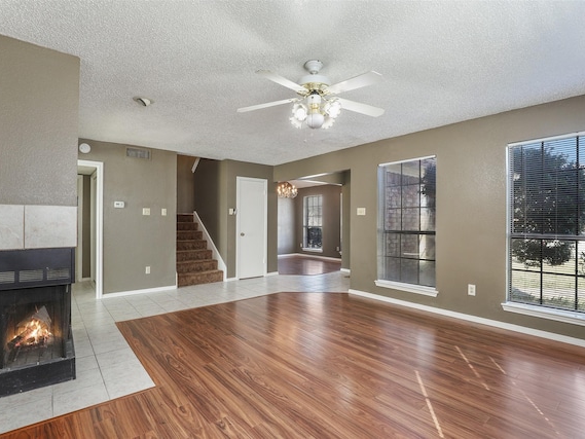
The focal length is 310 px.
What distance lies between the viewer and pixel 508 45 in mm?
2133

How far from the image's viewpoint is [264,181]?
6885 millimetres

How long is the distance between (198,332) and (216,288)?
2293 millimetres

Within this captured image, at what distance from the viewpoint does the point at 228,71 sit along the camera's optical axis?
2.55 metres

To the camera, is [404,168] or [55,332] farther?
[404,168]

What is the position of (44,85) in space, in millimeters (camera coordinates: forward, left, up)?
(2288, 1819, 982)

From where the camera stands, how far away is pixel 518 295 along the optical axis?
3.43 metres

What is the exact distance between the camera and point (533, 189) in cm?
331

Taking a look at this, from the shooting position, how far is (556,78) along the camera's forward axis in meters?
2.62

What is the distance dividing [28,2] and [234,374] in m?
2.80

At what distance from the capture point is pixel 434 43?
2.13m

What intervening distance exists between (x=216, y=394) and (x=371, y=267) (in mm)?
3282

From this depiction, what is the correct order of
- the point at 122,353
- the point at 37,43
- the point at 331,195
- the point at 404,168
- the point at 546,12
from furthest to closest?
the point at 331,195 → the point at 404,168 → the point at 122,353 → the point at 37,43 → the point at 546,12

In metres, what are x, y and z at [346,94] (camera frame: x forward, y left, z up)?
(3.00, -0.54, 1.23)

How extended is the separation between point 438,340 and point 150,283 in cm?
454

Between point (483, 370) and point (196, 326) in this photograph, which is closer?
point (483, 370)

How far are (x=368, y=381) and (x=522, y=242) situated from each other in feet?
8.10

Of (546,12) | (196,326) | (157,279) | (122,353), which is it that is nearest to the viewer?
(546,12)

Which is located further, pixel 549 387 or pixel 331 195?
pixel 331 195

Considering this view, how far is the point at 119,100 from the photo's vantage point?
320 centimetres

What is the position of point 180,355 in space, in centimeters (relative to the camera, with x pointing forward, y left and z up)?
(285, 103, -125)

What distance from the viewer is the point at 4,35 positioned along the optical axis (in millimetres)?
2133

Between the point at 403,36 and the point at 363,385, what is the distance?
251cm
